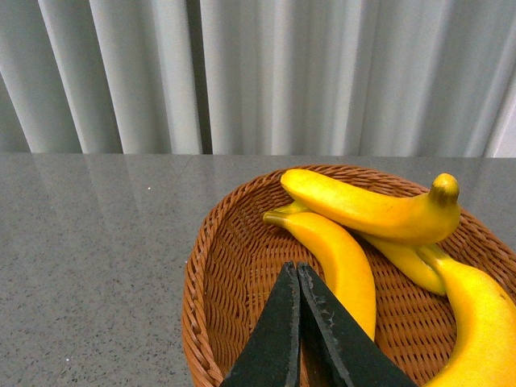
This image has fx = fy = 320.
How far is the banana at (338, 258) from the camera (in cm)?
29.2
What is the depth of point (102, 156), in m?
0.606
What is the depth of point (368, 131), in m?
0.626
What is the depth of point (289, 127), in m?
0.601
